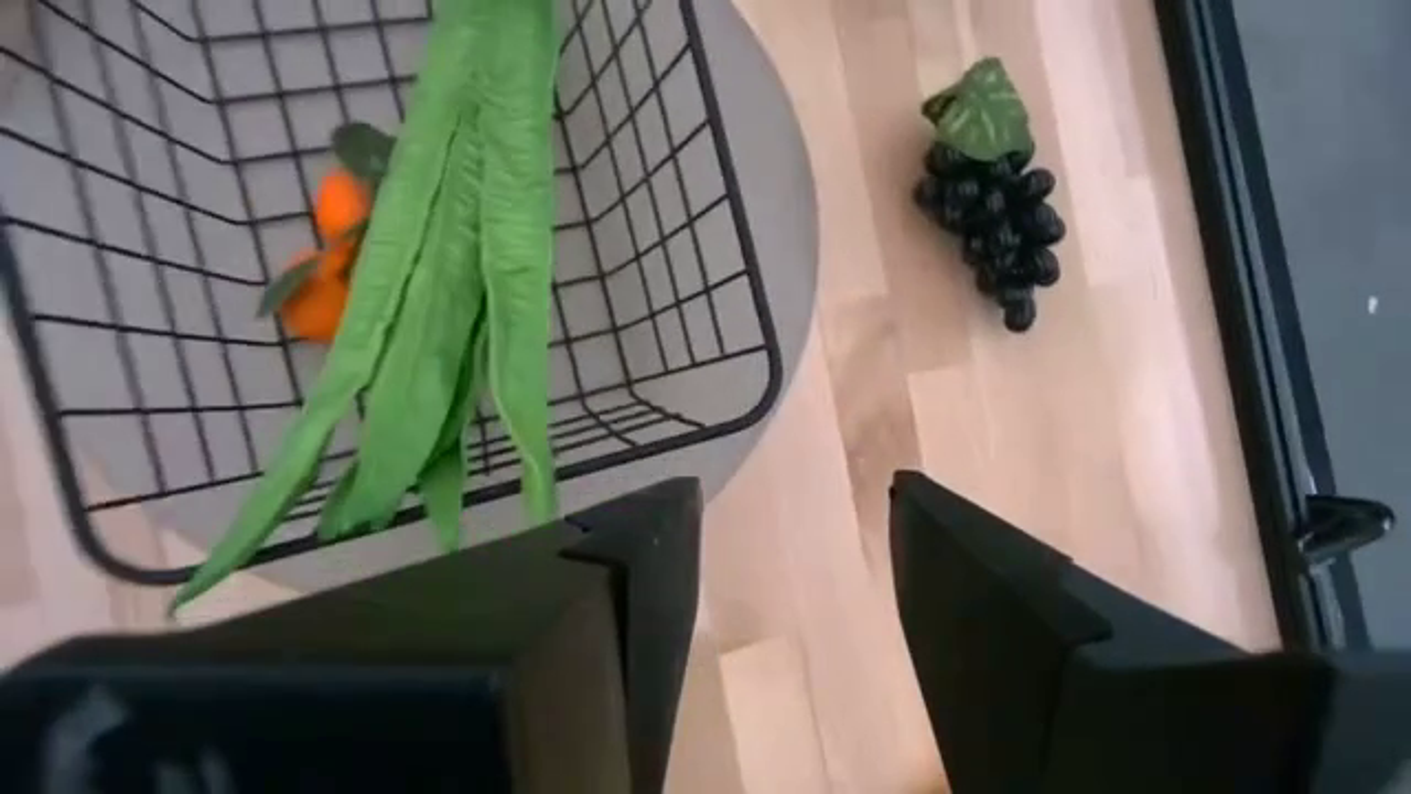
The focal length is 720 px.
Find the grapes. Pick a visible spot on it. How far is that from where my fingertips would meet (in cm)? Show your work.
Where the fingertips would meet: at (774, 517), depth ≈ 10.9 cm
Grapes: at (995, 188), depth ≈ 38.6 cm
Ahead = object depth - fingertip depth = 38.6 - 10.9 = 27.7 cm
Right of the fingertips ≈ 14.7 cm
Down from the fingertips ≈ -13.1 cm
Total distance = sqrt(ahead^2 + right^2 + down^2) = sqrt(27.7^2 + 14.7^2 + (-13.1)^2) = 34.0 cm
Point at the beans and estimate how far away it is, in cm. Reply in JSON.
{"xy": [453, 263], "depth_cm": 24.4}
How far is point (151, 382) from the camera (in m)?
0.311
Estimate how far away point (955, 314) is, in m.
0.428
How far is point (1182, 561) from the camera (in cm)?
46.4
